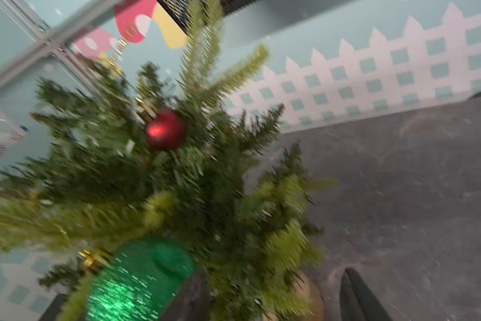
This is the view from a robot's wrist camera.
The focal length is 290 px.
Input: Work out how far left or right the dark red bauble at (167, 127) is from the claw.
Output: Left: 74 millimeters
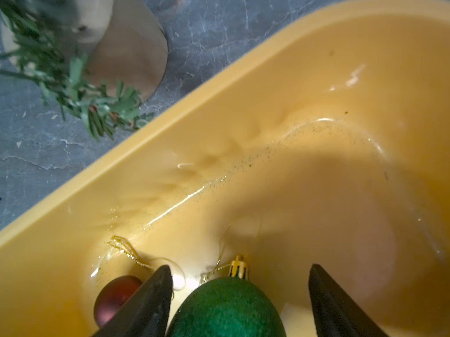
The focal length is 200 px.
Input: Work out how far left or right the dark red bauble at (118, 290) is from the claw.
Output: Left: 75 millimeters
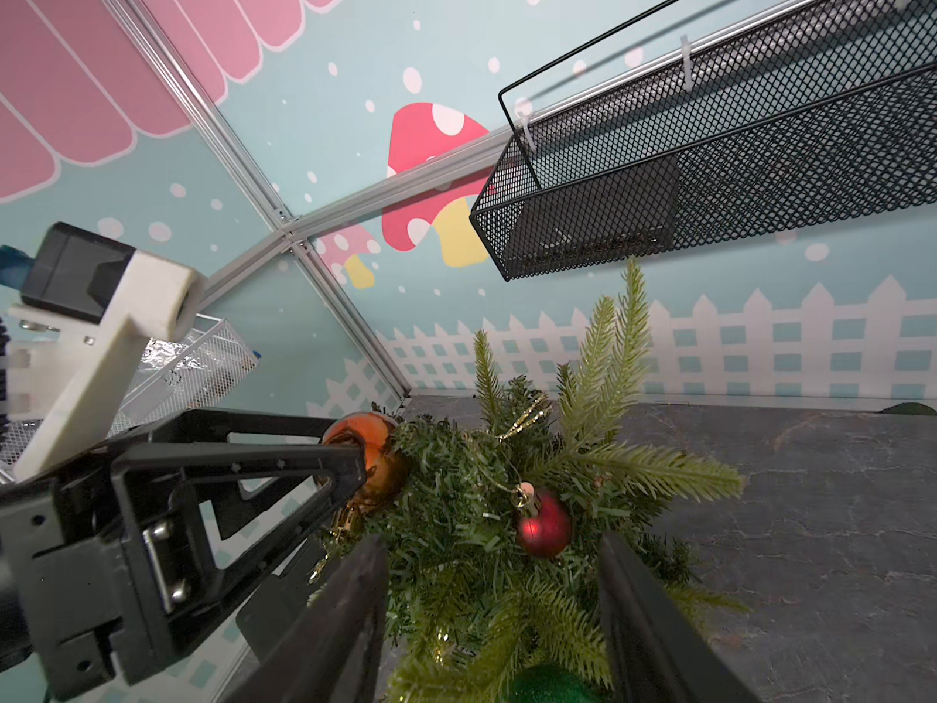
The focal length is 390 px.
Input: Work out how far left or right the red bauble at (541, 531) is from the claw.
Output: Right: 19 millimeters
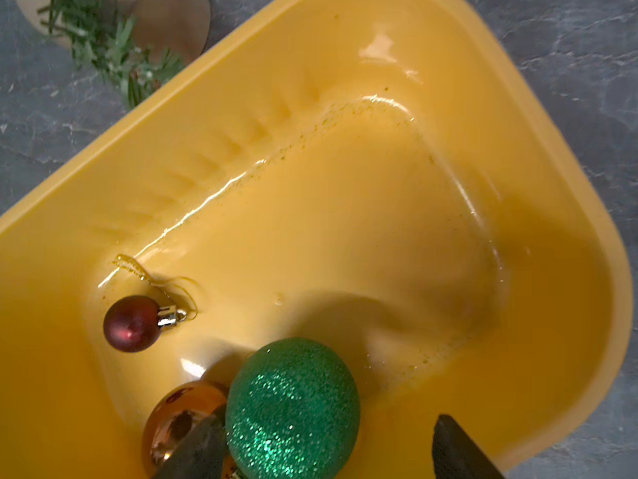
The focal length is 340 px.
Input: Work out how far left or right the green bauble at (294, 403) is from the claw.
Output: Left: 14 millimeters
